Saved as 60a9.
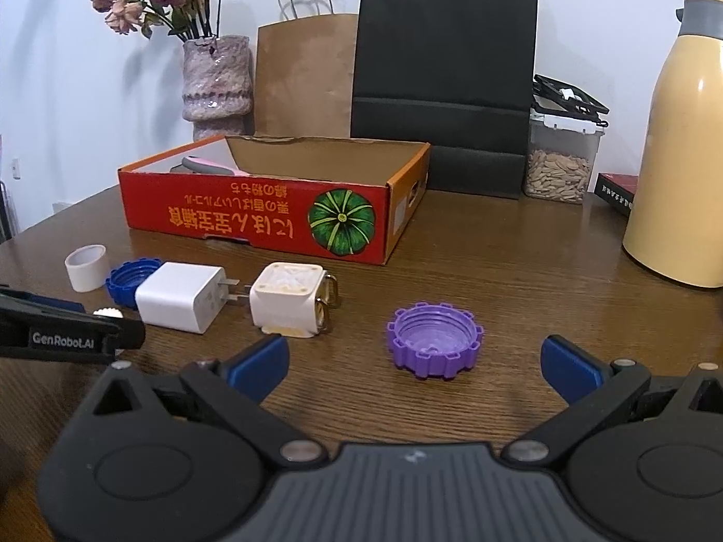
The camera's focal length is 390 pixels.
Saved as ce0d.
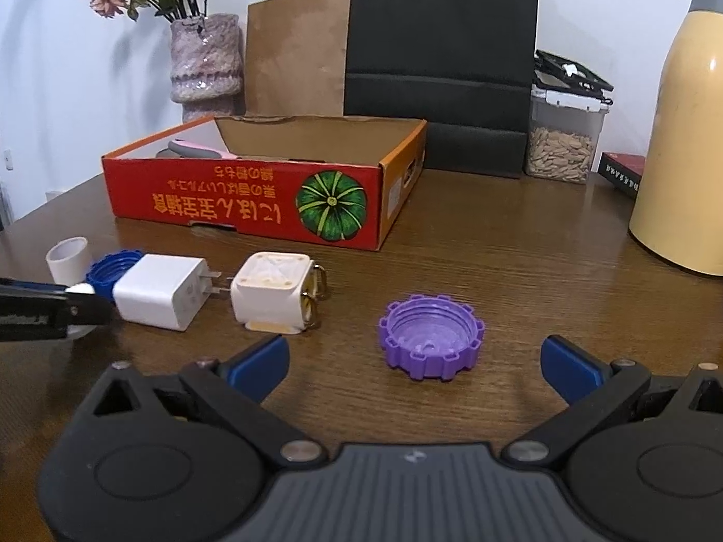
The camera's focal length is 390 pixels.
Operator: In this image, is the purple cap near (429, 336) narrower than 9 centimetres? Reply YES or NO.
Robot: YES.
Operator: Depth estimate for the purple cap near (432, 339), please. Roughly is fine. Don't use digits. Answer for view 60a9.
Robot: Twenty-two centimetres.
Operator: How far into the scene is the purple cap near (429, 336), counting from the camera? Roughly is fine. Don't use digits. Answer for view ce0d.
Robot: Twenty centimetres.
